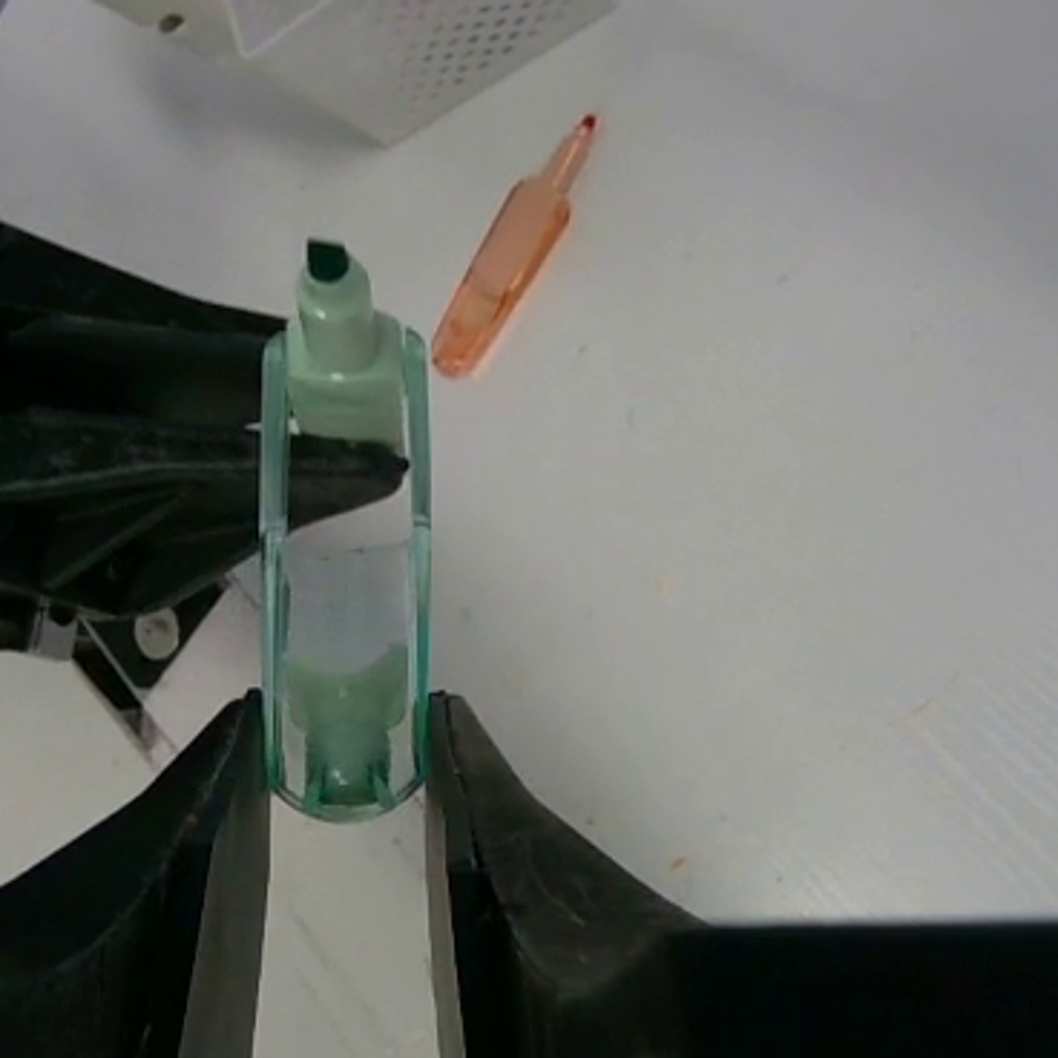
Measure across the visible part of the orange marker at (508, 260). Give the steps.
Actual span ≈ 11.7 cm
Edge pixels: (445, 374), (590, 116)
Span in the image = √((590 - 445)² + (374 - 116)²) = 296 px
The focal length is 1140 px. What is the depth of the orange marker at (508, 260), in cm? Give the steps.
Distance = focal length · actual span / span in the image = 1140 · 11.7 / 296 = 45.1 cm
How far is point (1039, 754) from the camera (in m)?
0.366
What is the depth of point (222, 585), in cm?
55.7
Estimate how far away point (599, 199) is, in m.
0.454
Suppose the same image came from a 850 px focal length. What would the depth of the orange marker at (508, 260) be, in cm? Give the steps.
Distance = focal length · actual span / span in the image = 850 · 11.7 / 296 = 33.6 cm
